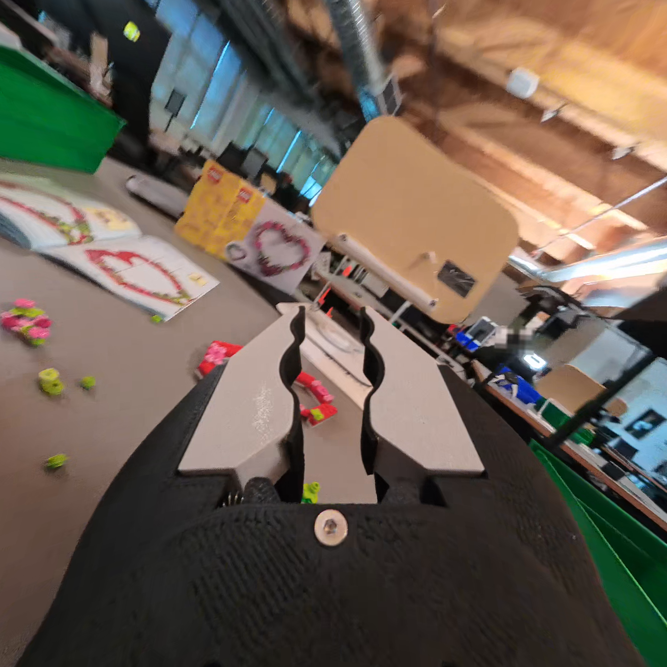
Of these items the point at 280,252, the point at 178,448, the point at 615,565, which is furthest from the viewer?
the point at 280,252

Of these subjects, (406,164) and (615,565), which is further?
(406,164)

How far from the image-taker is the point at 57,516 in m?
0.128

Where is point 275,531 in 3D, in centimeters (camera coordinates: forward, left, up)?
(5.0, 1.0, -3.5)

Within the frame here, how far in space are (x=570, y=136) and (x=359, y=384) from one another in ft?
15.879

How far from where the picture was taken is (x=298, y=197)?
14.589 ft

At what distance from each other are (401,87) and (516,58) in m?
2.135

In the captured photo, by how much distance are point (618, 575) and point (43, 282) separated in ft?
1.655

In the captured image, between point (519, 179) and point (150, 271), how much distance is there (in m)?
6.140

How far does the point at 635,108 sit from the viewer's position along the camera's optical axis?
7.843 feet

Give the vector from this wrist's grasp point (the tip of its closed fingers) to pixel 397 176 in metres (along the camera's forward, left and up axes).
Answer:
(0.329, -0.111, 0.257)

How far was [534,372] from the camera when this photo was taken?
3.275m

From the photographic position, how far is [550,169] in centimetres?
362.7

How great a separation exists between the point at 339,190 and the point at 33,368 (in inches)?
17.59

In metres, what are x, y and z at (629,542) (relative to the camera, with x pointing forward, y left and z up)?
(0.361, -0.382, -0.270)

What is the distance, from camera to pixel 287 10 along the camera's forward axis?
181.69 inches

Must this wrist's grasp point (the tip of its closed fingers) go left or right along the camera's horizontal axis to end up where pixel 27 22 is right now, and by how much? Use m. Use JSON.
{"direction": "left", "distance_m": 0.166}

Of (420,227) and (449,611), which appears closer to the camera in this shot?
(449,611)

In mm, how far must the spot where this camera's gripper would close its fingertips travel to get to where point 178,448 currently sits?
102

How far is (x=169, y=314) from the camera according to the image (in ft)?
0.955

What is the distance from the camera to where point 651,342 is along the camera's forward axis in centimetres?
44.7

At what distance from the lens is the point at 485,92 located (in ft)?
12.234

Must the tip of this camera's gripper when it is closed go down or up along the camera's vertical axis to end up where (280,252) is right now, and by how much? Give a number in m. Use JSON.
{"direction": "up", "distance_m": 0.149}

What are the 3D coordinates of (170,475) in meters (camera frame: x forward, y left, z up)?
(0.062, 0.036, -0.032)

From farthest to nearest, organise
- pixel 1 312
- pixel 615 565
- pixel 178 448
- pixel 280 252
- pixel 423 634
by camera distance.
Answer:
1. pixel 280 252
2. pixel 615 565
3. pixel 1 312
4. pixel 178 448
5. pixel 423 634

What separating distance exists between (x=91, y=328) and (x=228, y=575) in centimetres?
25.6

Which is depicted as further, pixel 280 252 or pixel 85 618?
pixel 280 252
